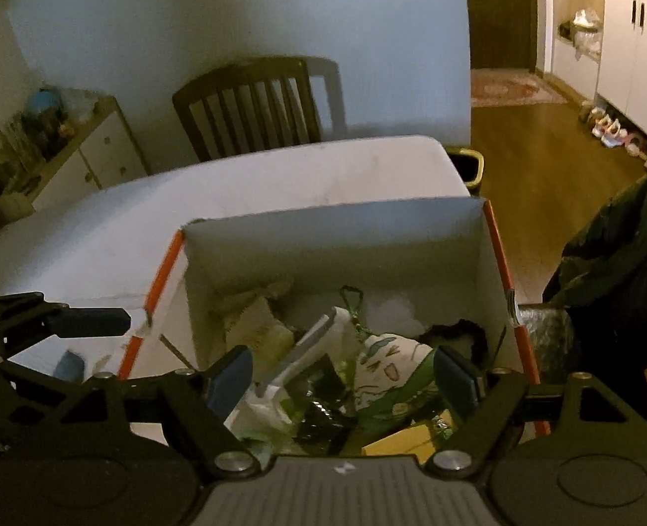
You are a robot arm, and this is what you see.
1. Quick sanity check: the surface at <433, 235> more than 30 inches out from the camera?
no
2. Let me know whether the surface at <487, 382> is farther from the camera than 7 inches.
no
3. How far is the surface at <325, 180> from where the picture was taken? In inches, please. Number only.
20.3
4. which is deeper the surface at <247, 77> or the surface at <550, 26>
surface at <550, 26>
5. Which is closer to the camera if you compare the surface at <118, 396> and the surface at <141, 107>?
surface at <118, 396>
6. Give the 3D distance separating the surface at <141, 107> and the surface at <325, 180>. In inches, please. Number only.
41.9
